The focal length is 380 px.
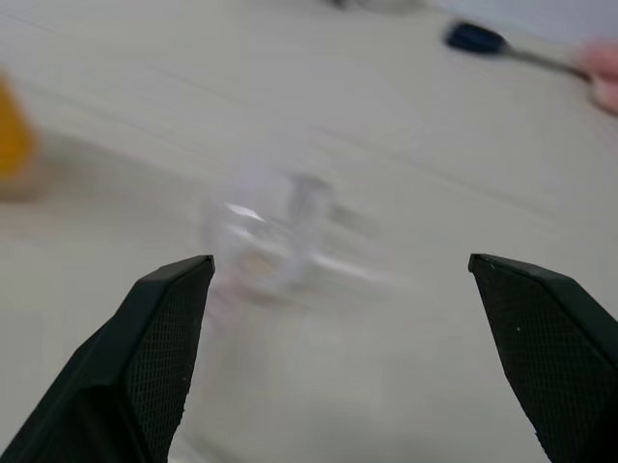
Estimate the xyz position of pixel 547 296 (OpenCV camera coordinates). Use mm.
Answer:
(47, 13, 73)

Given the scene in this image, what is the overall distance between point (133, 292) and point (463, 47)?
0.534m

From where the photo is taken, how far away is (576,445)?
6.4 cm

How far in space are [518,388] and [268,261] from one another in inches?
6.70

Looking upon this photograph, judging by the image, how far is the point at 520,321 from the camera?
0.081 meters

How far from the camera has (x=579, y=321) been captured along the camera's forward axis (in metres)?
0.065

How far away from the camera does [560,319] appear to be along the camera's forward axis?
69 mm

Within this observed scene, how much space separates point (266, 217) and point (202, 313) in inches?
6.59

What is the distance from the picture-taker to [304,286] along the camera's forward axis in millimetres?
228

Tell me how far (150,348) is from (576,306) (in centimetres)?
7.6

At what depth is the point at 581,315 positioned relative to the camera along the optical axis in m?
0.067

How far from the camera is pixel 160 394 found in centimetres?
6.8

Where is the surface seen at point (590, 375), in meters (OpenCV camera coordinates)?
(0.047, 0.024, 0.062)

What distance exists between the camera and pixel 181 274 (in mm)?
81

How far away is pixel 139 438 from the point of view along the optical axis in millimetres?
61

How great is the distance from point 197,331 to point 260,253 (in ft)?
0.491

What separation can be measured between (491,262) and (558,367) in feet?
0.099

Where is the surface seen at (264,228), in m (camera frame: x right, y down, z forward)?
(-0.026, -0.002, 0.253)
